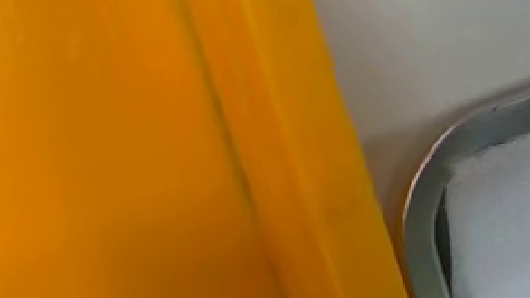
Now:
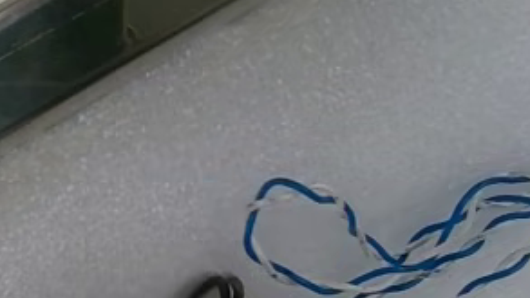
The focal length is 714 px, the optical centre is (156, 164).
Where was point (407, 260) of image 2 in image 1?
out of view
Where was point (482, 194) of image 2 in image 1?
out of view
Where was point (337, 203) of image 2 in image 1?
out of view
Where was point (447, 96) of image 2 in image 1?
out of view
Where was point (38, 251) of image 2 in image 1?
out of view
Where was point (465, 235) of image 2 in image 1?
out of view
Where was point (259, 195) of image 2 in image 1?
out of view
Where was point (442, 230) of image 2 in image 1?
out of view
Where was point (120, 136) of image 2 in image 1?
out of view
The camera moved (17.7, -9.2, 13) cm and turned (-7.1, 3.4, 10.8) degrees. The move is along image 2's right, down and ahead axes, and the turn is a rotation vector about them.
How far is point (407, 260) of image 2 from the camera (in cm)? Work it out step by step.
Same point in image 1: out of view, so can't triangulate
Depth by eye ~ 12.9 cm
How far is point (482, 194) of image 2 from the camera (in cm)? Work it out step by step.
Same point in image 1: out of view, so can't triangulate
Depth by eye ~ 12.8 cm
